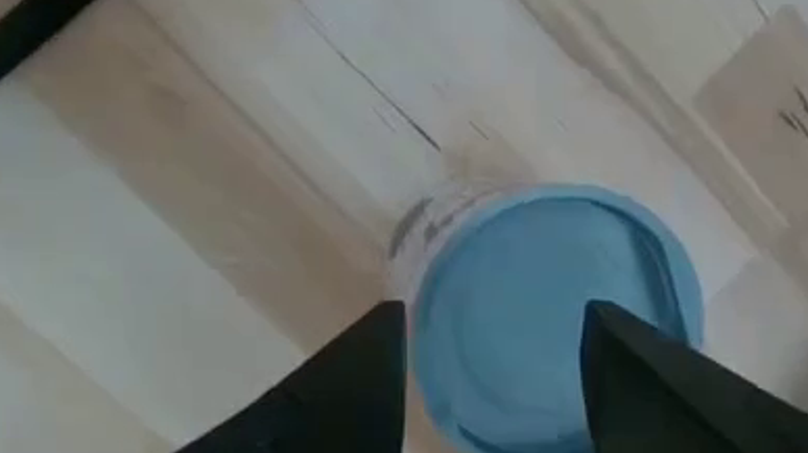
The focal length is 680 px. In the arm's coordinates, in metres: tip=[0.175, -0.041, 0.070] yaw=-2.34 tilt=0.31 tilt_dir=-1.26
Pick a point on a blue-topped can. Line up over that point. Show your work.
Blue-topped can: pixel (550, 328)
Where the gripper would land: (467, 298)
Gap right in the picture: about 0.019 m
Gap up in the picture: about -0.008 m
Picture right, in the arm's axes = (cos(yaw), sin(yaw)) = (cos(-2.34), sin(-2.34)) = (-0.696, -0.718)
Picture up, in the arm's axes = (-sin(yaw), cos(yaw)) = (0.718, -0.696)
Move = gap right * picture right + gap up * picture up = 0.019 * (-0.696, -0.718) + (-0.008) * (0.718, -0.696) = (-0.019, -0.008) m
Target = tip + move = (0.175, -0.041) + (-0.019, -0.008) = (0.156, -0.049) m
Distance to move = sqrt((-0.019)^2 + (-0.008)^2) = 0.021 m
Already lined up (within 0.02 m)? 0.021 >= 0.02, so no
